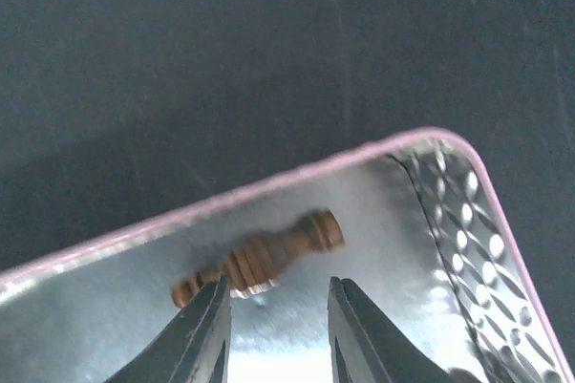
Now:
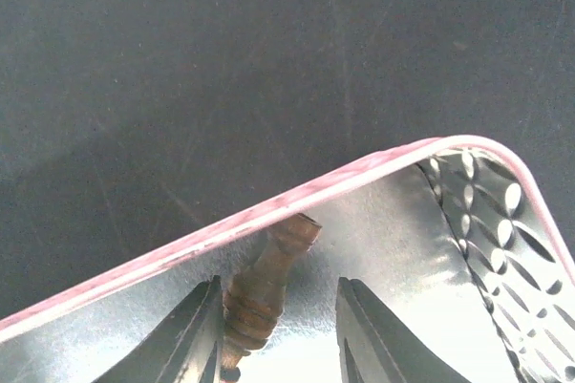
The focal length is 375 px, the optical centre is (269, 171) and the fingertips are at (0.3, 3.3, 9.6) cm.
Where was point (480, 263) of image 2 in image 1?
[450, 249]
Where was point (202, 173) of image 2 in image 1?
[220, 155]
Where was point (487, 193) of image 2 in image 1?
[453, 183]
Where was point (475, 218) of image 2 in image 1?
[444, 206]
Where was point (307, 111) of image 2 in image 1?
[312, 111]
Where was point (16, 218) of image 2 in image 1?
[58, 182]
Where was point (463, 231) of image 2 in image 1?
[437, 221]
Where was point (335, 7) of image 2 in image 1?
[342, 29]
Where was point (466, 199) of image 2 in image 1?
[439, 191]
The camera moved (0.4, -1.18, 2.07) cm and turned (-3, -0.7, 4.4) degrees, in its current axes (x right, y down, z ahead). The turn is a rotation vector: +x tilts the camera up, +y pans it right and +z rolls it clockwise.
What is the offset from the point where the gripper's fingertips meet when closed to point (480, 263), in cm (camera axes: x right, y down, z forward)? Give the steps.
Same point in image 1: (450, 249)
Lens distortion: small
With the camera's turn undone = (450, 249) rotated by (3, 0.7, -4.4) degrees = (459, 215)
Parallax in y = 215 - 263 = -48 px
Pixels from centre = 215 - 171 = 44 px
Depth = (focal length · move down - pixels from centre · move ahead) / parallax = (375 · (-1.18) - 44 · 2.07) / (-48) = (-442.5 - 91.08) / (-48) = -533.58 / (-48) = 11.1 cm
Right of the camera = (x - centre x) · depth / focal length = (480 - 269) · 11.1 / 375 = 6.2 cm
Down from the camera = (y - centre y) · depth / focal length = (263 - 171) · 11.1 / 375 = 2.7 cm
Offset = (right, down, depth) - fingertips = (6.2, 2.7, 11.1) - (0.3, 3.3, 9.6) = (5.9, -0.6, 1.5) cm
Between the fingers? no
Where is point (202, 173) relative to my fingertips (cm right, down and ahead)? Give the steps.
Same point in image 1: (220, 155)
Lens distortion: small
With the camera's turn undone = (220, 155) rotated by (3, 0.7, -4.4) degrees = (223, 139)
Parallax in y = 139 - 173 = -34 px
Pixels from centre = 139 - 171 = -32 px
Depth = (focal length · move down - pixels from centre · move ahead) / parallax = (375 · (-1.18) - (-32) · 2.07) / (-34) = (-442.5 - (-66.24)) / (-34) = -376.26 / (-34) = 11.1 cm
Right of the camera = (x - centre x) · depth / focal length = (202 - 269) · 11.1 / 375 = -2.0 cm
Down from the camera = (y - centre y) · depth / focal length = (173 - 171) · 11.1 / 375 = 0.1 cm
Offset = (right, down, depth) - fingertips = (-2.0, 0.1, 11.1) - (0.3, 3.3, 9.6) = (-2.3, -3.2, 1.5) cm
Between the fingers? no
